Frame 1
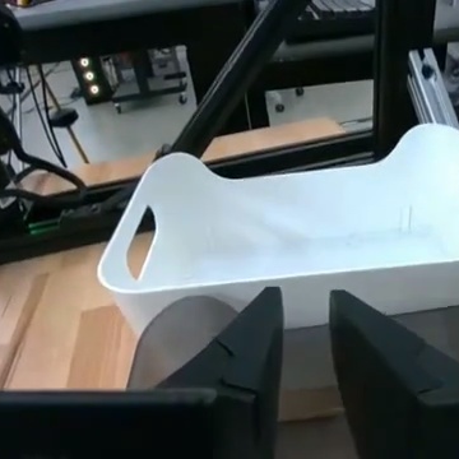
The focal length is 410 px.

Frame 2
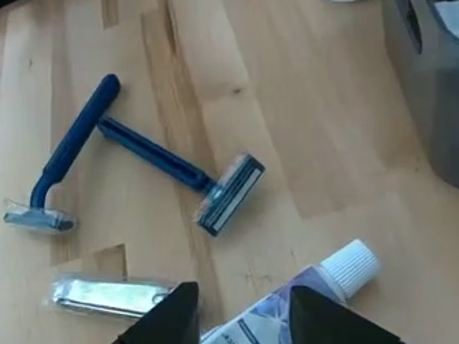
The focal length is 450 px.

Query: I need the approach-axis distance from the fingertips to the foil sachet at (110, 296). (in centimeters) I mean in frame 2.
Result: 8.3 cm
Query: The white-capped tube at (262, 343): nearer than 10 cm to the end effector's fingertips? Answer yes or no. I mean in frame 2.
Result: yes
